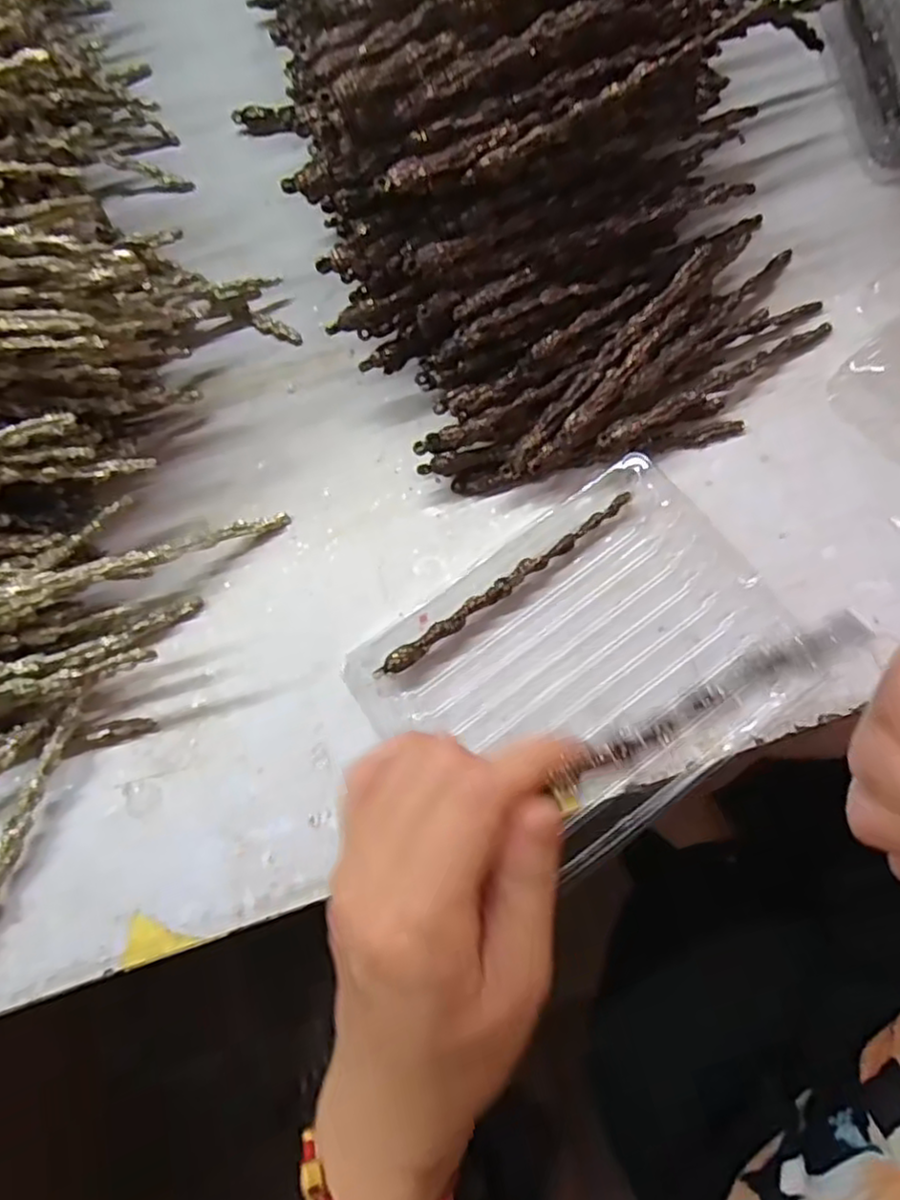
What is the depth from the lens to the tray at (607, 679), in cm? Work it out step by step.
Edges: (378, 739), (698, 509)
Actual size across the view ≈ 18.6 cm
Apparent size = √((698 - 378)² + (739 - 509)²) = 394 px
Focal length ≈ 710 px
Distance = focal length × actual size / apparent size = 710 × 18.6 / 394 = 33.5 cm
